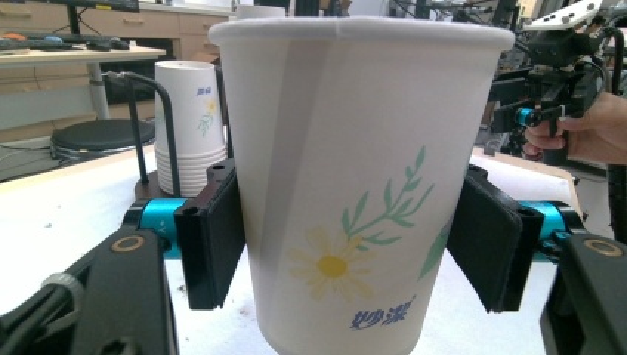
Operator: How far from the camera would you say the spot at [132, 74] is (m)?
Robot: 0.268
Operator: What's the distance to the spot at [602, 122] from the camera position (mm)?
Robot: 307
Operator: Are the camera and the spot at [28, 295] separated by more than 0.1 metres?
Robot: yep
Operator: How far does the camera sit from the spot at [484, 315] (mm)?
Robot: 235
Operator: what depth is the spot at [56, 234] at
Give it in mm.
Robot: 275
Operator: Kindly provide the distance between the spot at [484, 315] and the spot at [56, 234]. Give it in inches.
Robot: 13.9
